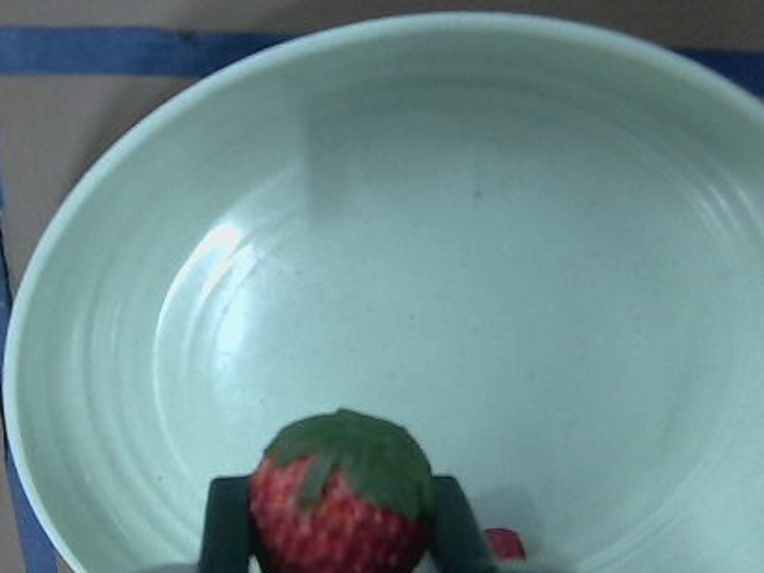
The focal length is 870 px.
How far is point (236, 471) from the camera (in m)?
0.23
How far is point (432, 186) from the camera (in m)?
0.19
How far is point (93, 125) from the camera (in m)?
0.19
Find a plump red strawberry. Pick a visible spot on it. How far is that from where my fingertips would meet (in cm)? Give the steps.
Where the fingertips would meet: at (336, 523), depth ≈ 15.9 cm
Plump red strawberry: at (340, 490), depth ≈ 13.6 cm
Forward = object depth - fingertip depth = 13.6 - 15.9 = -2.3 cm
Right of the fingertips ≈ -0.1 cm
Down from the fingertips ≈ -1.1 cm
Total distance = √(forward² + right² + down²) = √((-2.3)² + (-0.1)² + (-1.1)²) = 2.6 cm
